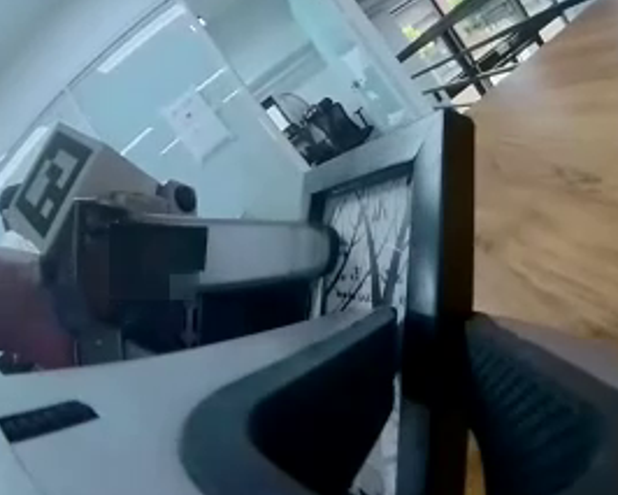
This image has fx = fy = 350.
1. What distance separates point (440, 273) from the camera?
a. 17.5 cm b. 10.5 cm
b. 10.5 cm
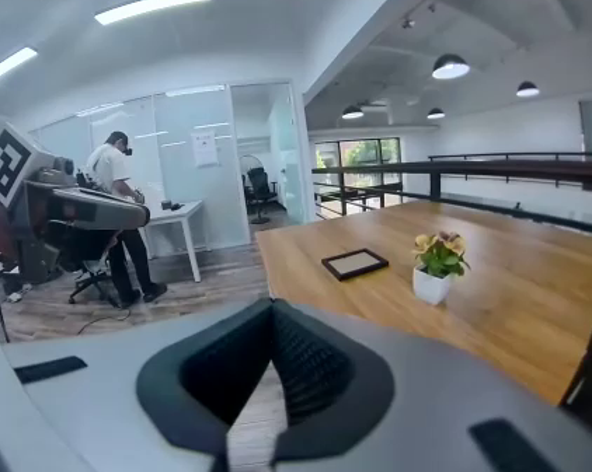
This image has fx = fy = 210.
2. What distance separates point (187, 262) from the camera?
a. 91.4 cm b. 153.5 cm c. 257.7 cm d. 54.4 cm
c. 257.7 cm
